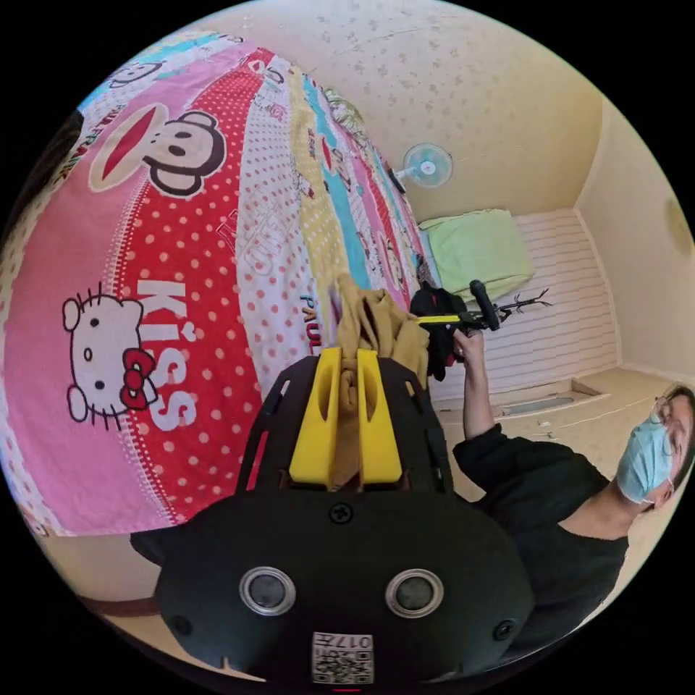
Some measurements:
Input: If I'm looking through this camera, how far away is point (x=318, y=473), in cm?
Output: approx. 6.2 centimetres
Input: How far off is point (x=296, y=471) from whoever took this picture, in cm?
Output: approx. 6.2 centimetres
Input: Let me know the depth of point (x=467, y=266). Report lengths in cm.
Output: approx. 176.5 centimetres
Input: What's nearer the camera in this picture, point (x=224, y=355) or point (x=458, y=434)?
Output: point (x=224, y=355)
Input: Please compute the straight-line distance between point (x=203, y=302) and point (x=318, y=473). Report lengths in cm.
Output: approx. 14.1 centimetres
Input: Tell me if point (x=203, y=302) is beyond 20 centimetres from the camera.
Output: nope
